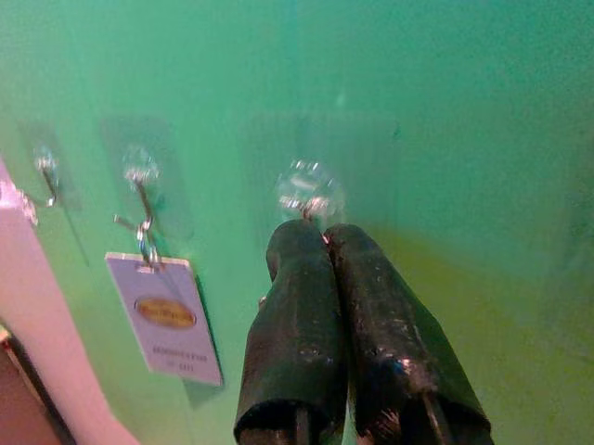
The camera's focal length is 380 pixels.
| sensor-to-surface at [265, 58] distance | 11 centimeters. |
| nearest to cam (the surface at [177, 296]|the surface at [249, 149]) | The surface at [249, 149]. |
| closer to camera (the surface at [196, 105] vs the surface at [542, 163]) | The surface at [542, 163]. |
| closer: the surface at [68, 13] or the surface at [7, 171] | The surface at [68, 13]. |
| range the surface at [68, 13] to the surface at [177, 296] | 13 centimeters. |
